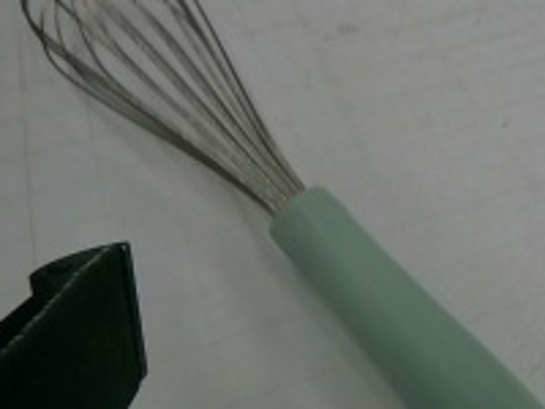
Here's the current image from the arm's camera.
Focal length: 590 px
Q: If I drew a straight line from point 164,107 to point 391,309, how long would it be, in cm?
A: Roughly 13.2cm
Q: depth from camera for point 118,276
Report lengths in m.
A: Roughly 0.088m
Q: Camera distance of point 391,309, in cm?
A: Roughly 15.2cm
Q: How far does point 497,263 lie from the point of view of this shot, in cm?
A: Roughly 18.2cm
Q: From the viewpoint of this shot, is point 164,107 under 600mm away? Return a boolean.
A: True
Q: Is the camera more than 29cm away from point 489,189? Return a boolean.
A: False
